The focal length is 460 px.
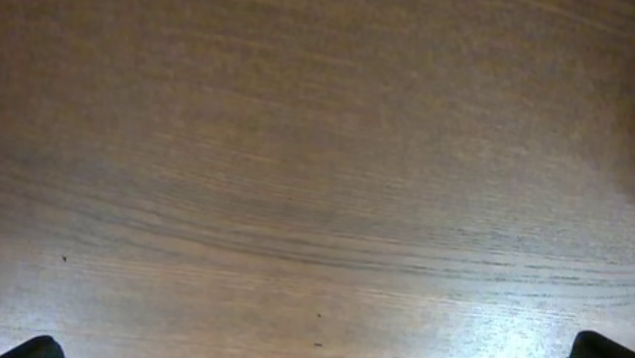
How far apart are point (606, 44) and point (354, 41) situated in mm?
145

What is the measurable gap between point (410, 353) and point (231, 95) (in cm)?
20.1

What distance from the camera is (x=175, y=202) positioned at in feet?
0.84

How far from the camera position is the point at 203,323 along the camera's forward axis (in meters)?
0.28

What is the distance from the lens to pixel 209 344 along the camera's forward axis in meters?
0.28

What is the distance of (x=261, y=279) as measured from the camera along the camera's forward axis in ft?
0.90

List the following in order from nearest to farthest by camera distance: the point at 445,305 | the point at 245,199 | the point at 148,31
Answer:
the point at 148,31 < the point at 245,199 < the point at 445,305

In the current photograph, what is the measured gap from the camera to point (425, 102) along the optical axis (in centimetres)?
25.4

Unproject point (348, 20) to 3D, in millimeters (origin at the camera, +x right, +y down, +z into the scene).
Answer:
(16, -82, 239)

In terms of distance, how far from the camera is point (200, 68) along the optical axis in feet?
0.79

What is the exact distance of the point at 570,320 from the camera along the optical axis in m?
0.30

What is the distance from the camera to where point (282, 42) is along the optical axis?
23.9cm

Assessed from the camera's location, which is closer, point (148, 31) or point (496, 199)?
point (148, 31)

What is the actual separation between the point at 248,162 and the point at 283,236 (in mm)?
48

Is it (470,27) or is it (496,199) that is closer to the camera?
(470,27)

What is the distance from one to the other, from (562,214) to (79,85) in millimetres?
287

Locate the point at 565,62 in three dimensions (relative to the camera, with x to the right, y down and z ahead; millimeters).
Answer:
(140, -66, 254)

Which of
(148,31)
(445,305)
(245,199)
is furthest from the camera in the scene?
(445,305)

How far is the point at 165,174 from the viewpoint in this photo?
0.830ft

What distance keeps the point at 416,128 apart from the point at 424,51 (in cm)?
4.2

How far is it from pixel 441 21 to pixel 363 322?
0.606 feet

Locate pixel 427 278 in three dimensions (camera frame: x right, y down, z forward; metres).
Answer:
(0.070, 0.063, 0.285)
